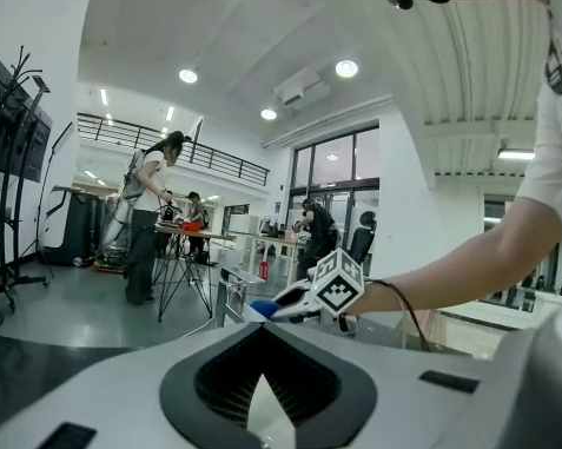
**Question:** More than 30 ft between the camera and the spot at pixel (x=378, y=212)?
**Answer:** no

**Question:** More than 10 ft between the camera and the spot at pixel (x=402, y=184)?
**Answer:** yes

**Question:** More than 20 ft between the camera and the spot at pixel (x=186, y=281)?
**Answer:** no

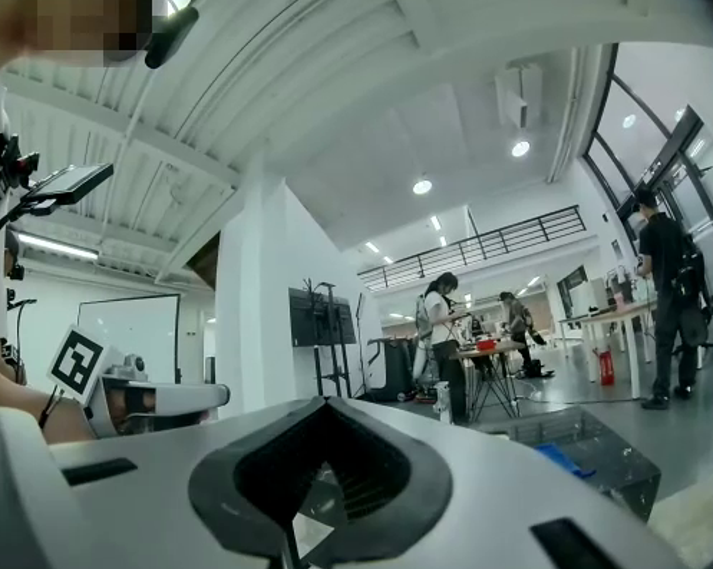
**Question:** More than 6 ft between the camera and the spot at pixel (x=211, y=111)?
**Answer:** no

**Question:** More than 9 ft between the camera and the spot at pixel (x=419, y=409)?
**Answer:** no

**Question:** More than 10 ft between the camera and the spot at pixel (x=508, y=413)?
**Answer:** no

